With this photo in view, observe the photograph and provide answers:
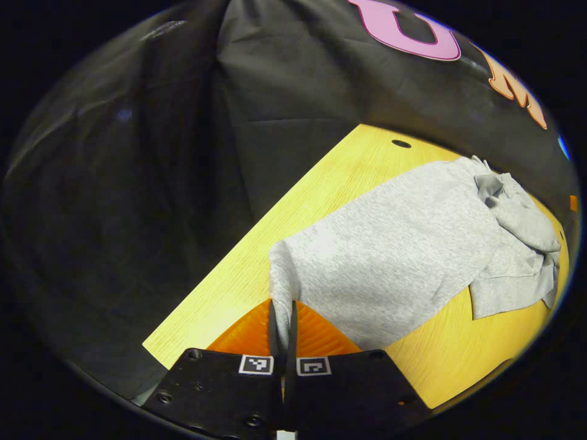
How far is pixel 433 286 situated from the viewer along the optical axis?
0.133 m

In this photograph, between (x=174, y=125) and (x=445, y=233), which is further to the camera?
(x=174, y=125)

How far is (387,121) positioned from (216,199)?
0.613 m

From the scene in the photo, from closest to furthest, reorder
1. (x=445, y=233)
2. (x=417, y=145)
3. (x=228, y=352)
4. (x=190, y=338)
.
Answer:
(x=228, y=352) < (x=190, y=338) < (x=445, y=233) < (x=417, y=145)

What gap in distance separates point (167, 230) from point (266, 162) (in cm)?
41.5

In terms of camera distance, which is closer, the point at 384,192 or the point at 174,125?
the point at 384,192

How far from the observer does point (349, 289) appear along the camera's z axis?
0.470 feet

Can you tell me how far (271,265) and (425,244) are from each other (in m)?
0.157

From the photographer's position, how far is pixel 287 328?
102mm

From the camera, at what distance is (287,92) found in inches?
18.21

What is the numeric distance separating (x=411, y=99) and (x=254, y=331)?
64.8cm

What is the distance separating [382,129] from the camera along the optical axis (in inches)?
19.93

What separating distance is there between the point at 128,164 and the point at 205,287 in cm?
29.9

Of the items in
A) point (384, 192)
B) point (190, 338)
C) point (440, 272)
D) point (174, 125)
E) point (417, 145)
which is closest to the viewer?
point (190, 338)

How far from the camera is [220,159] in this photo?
22.26 inches

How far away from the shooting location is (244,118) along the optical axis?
529mm

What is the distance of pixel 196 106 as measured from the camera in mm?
371

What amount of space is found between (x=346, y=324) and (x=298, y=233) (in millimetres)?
105

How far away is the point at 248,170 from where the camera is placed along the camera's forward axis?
677mm

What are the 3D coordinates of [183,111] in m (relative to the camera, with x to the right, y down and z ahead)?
(-0.251, -0.289, 0.336)

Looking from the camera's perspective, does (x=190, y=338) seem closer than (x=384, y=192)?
Yes

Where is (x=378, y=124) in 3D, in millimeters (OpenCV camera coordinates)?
(270, -342, 506)

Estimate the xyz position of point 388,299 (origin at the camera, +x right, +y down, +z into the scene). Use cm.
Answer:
(7.7, 7.2, 13.2)
